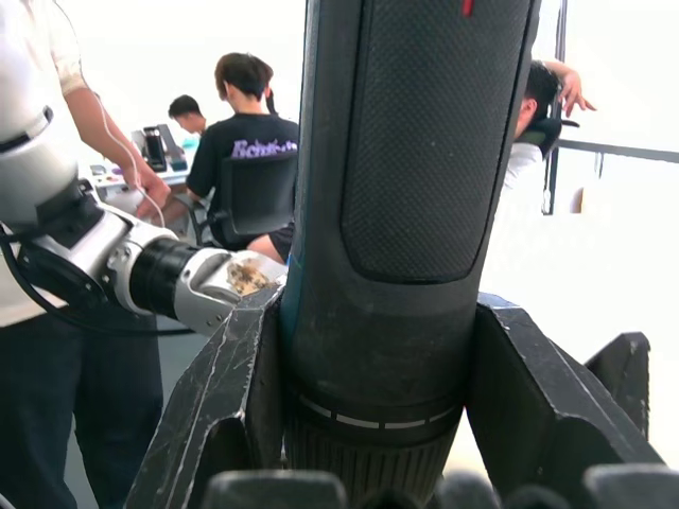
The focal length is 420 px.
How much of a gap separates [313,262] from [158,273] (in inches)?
9.25

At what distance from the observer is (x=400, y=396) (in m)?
0.07

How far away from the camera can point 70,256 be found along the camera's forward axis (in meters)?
0.26

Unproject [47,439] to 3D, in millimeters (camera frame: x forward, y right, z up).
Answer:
(668, -473, -307)

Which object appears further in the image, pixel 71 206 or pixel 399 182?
pixel 71 206

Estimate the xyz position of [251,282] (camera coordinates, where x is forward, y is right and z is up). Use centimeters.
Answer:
(27.0, -5.6, -2.1)

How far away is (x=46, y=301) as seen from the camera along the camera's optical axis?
27.5cm

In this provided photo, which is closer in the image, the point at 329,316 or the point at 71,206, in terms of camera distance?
the point at 329,316

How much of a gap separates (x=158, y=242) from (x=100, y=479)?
822 mm

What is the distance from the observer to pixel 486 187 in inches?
2.55

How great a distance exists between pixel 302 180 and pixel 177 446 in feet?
0.14

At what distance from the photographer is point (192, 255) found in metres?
0.28

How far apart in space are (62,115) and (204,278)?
13.1 centimetres

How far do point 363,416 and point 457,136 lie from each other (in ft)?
0.17

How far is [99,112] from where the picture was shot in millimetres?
767

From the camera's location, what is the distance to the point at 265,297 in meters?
0.08

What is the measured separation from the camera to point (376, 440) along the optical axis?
0.252ft

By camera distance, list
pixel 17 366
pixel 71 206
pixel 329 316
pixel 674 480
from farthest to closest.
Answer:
pixel 17 366, pixel 71 206, pixel 329 316, pixel 674 480

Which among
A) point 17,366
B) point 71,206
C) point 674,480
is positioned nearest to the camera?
point 674,480

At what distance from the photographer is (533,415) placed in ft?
0.20

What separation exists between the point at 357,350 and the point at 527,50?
0.05 metres

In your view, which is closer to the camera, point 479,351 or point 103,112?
point 479,351

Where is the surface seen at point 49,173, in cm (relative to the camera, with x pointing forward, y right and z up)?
(24.1, -16.9, 4.5)
